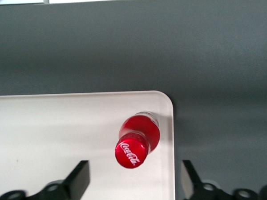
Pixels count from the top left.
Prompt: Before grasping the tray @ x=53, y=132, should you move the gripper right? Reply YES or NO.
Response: NO

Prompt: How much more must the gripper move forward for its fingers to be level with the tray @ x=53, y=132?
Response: I'd say 174 mm.

